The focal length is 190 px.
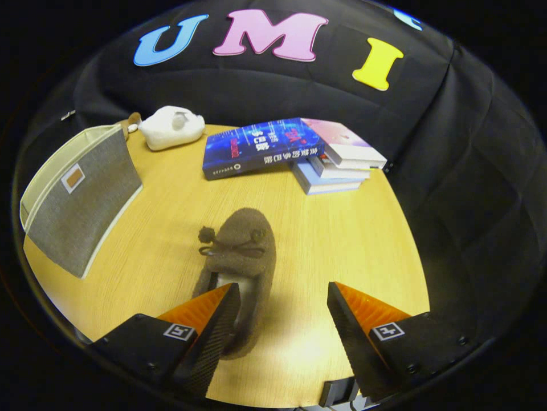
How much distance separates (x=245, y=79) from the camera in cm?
52.0

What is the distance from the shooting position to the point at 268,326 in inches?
8.17

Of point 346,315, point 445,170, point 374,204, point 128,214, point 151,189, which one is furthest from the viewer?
point 445,170

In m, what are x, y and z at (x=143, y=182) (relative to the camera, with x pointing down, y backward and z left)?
(-0.065, -0.366, 0.312)

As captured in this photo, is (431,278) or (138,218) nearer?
(138,218)

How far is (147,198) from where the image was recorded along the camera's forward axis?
33.7 centimetres

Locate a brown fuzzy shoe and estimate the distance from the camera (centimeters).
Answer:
[237,257], 20.3 centimeters

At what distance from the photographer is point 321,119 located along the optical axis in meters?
0.662

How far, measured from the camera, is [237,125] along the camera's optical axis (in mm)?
686

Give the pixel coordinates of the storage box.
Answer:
[81, 197]

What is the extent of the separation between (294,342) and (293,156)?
1.313ft

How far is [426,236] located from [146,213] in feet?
3.493

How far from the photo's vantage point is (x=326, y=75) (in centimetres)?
49.8

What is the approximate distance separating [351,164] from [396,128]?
1.811ft

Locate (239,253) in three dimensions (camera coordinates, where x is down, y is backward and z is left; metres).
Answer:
(0.063, -0.207, 0.040)

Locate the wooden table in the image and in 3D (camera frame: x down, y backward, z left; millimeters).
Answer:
(340,240), at (75, -335, -127)

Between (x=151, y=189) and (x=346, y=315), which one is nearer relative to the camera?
(x=346, y=315)

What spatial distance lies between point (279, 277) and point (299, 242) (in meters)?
0.083

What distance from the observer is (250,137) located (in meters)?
0.432

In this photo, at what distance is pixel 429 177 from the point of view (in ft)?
2.057
